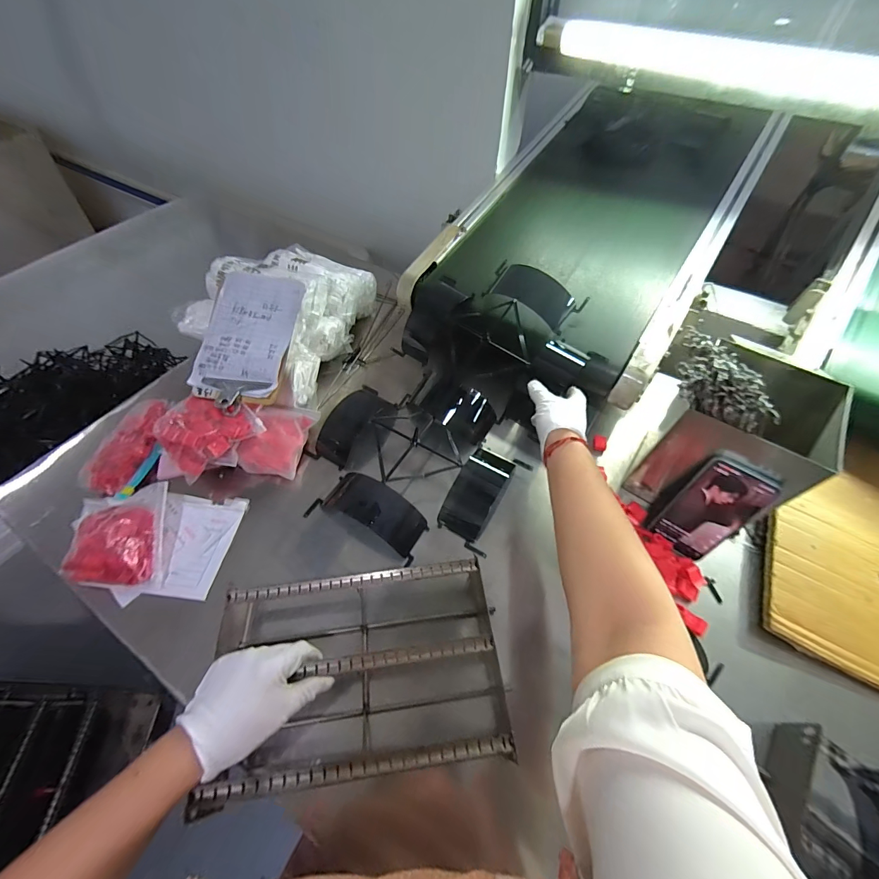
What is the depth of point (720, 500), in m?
0.48
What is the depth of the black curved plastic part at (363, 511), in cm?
56.6
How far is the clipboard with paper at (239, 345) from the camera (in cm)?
60.8
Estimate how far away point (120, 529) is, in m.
0.49
